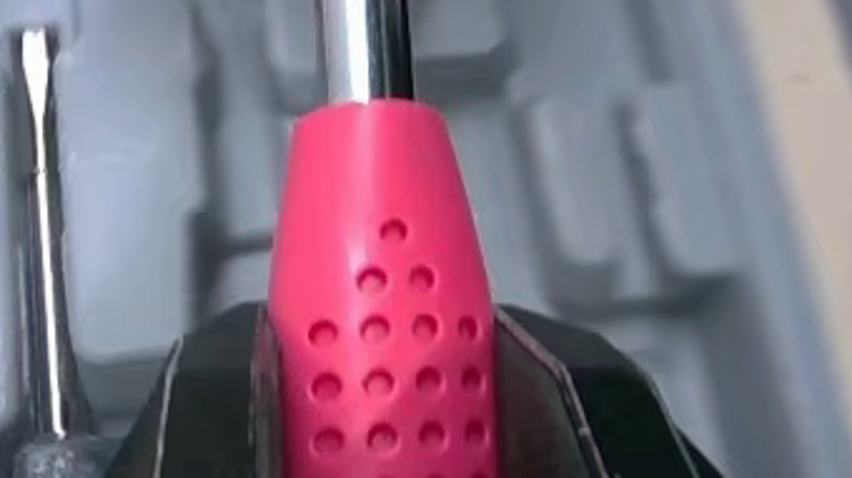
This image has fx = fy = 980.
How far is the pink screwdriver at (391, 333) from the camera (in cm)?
8.7
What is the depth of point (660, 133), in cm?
14.8
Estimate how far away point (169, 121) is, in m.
0.145
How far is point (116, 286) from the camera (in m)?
0.137
